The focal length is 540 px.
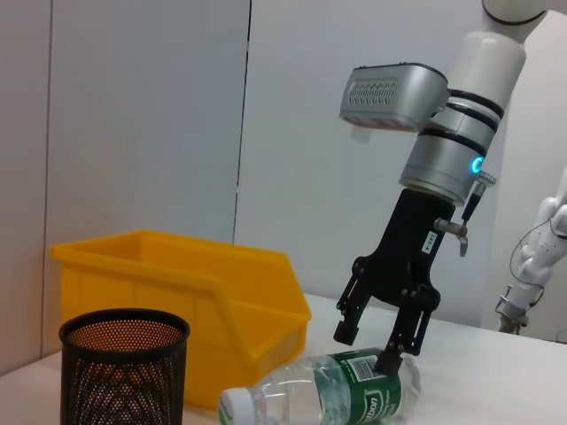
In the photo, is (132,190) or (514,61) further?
(132,190)

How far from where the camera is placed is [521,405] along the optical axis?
53.2 centimetres

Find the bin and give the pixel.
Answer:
[196,283]

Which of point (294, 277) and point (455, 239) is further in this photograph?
point (455, 239)

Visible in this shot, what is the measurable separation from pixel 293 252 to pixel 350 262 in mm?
93

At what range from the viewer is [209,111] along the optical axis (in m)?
0.776

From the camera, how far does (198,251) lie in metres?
0.599

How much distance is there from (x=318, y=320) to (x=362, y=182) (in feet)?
0.728

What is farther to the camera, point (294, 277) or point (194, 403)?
point (294, 277)

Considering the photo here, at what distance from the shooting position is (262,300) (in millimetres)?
568

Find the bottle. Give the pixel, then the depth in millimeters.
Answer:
(310, 399), 412 millimeters

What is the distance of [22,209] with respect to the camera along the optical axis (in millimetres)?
499

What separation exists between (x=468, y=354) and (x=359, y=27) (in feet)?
1.568

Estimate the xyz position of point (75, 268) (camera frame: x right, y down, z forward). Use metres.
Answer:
(-0.184, 0.049, 0.495)

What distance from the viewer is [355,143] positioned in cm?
81.5

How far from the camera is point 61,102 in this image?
0.525 meters

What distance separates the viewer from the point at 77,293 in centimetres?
50.0

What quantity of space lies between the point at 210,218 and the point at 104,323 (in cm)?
44.3

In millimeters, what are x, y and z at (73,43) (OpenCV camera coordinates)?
(-198, -167, 530)
